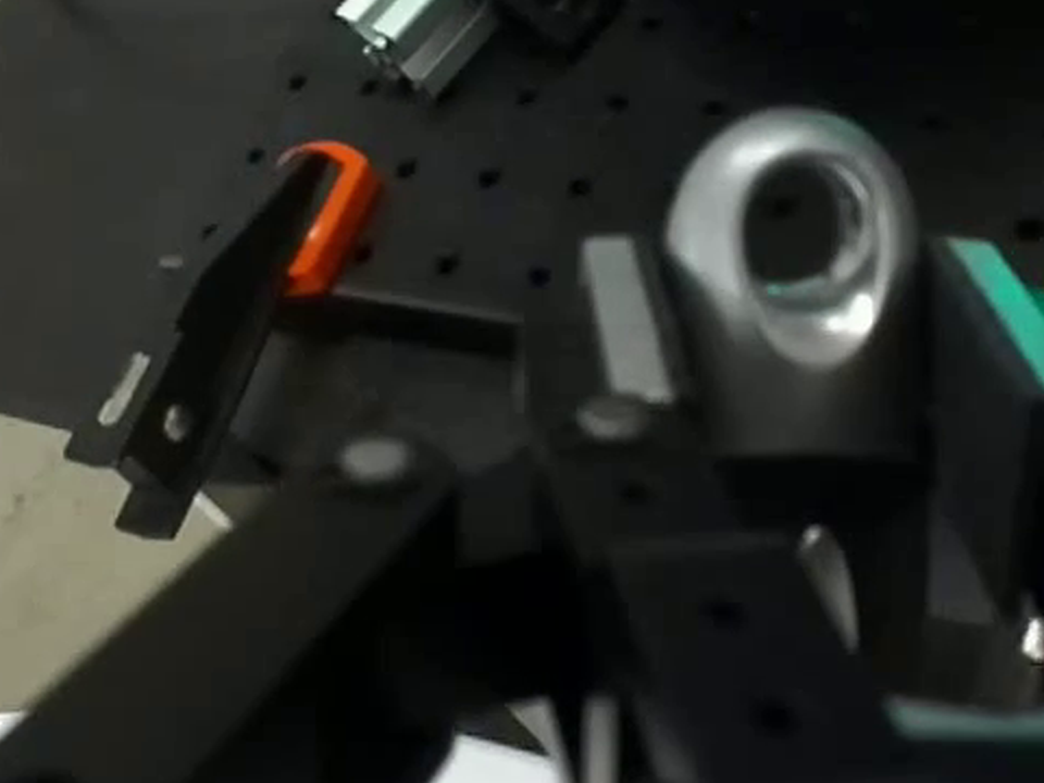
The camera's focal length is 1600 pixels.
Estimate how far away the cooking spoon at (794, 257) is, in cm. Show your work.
Actual span ≈ 3.7 cm
Endpoints: (794, 107), (794, 457)
Apparent span = 457 - 107 = 350 px
Distance = focal length * actual span / apparent span = 1600 * 3.7 / 350 = 16.9 cm
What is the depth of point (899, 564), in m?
0.161
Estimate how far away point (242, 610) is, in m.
0.103
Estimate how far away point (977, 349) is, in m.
0.153
